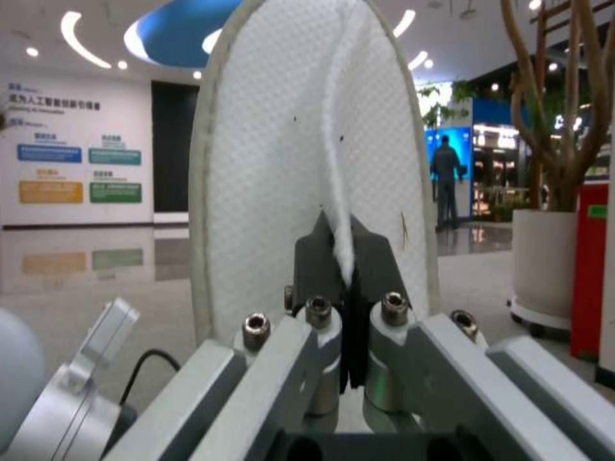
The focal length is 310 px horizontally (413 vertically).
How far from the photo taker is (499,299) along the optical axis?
181.1 cm

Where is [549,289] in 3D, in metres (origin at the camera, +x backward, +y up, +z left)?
(-1.446, -0.209, -1.163)

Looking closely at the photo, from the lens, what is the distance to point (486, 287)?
2.051m

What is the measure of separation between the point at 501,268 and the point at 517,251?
1.047 m

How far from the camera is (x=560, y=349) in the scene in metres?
1.271

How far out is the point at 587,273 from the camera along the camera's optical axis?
1260 mm

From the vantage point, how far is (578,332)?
129.8cm

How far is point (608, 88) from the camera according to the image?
131.3 centimetres

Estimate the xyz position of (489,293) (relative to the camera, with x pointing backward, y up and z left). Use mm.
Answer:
(-1914, -294, -1152)

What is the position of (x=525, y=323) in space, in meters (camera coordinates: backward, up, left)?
(-1.486, -0.340, -1.073)

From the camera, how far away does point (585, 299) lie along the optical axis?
1.266 meters

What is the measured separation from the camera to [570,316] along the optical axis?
4.574 ft

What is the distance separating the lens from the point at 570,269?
4.524ft
